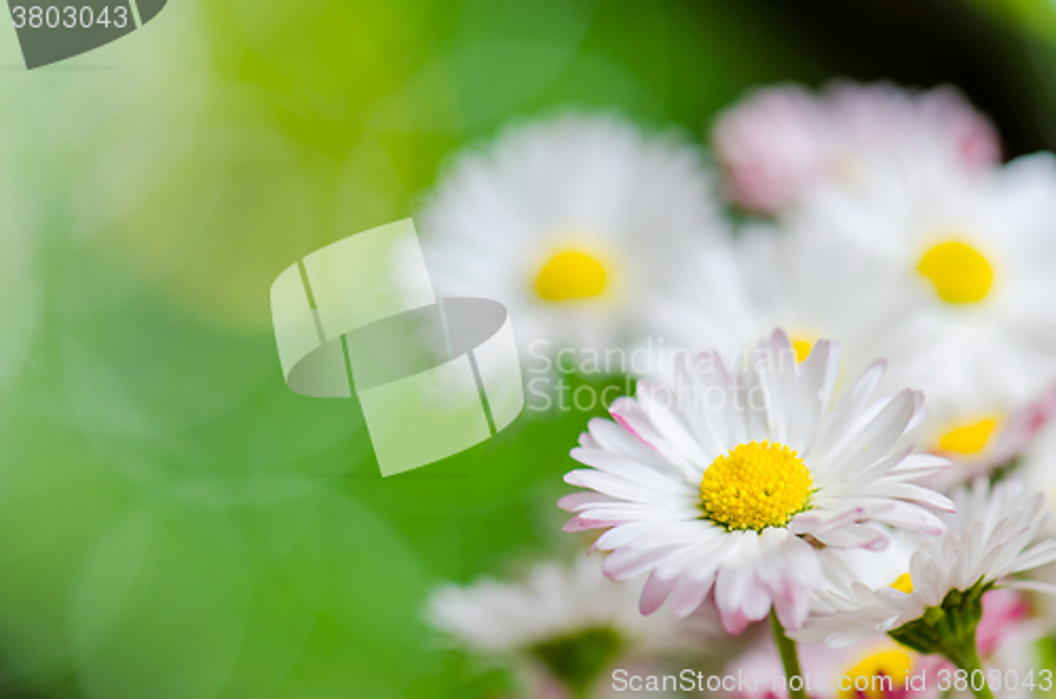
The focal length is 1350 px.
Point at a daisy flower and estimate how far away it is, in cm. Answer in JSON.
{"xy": [750, 480], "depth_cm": 10.6}
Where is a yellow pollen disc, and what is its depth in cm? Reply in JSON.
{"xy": [757, 486], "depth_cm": 10.5}
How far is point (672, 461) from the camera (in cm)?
11.0
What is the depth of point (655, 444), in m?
0.11
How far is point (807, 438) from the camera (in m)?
0.11
